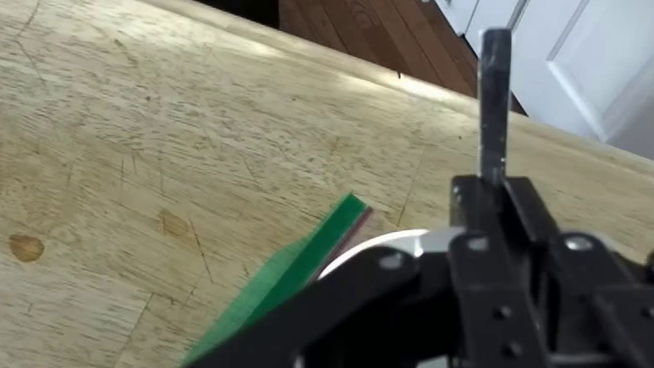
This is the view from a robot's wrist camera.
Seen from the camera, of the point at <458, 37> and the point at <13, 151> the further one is the point at <458, 37>.
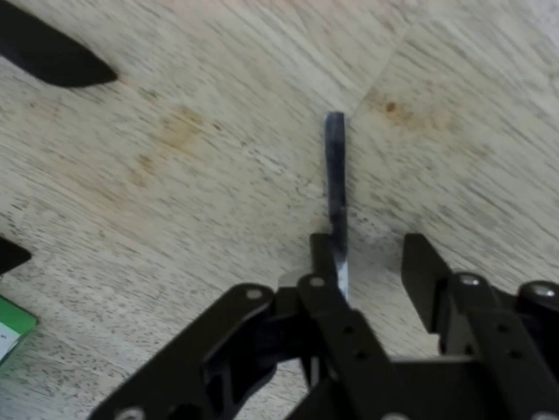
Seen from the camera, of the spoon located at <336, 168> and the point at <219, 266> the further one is the point at <219, 266>.
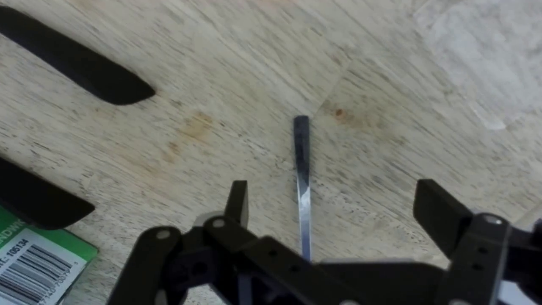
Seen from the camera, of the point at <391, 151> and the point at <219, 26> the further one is the point at <391, 151>.
